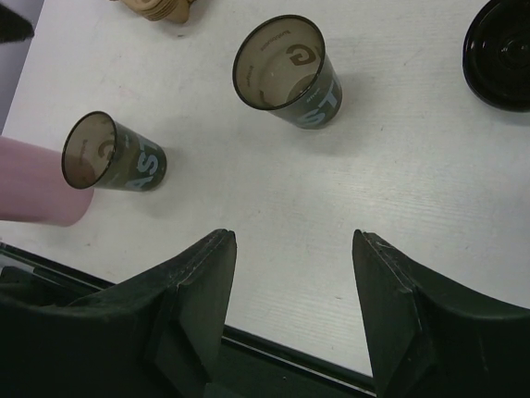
[request] Starting your eye at the lid in the image and moving it to the pink cup, does your gaze move left or right?
[reply] left
[request] If the lid were put where the pink cup is and the pink cup where the lid is, would the pink cup be moving toward the camera?
[reply] yes
[request] If this image loads line by line from the bottom up, which of the lid or the pink cup appears on screen first?
[reply] the pink cup
[request] Of the lid or the pink cup, which would a left-moving sweep hit last?
[reply] the pink cup
[request] In a depth image where larger numbers mean farther from the camera, which would have the larger value, the lid or the pink cup?
[reply] the pink cup
